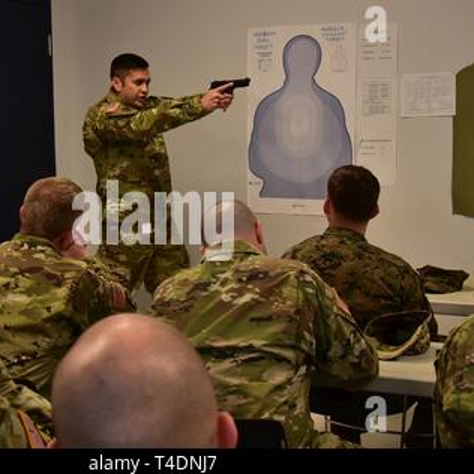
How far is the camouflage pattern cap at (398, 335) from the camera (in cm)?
250.4
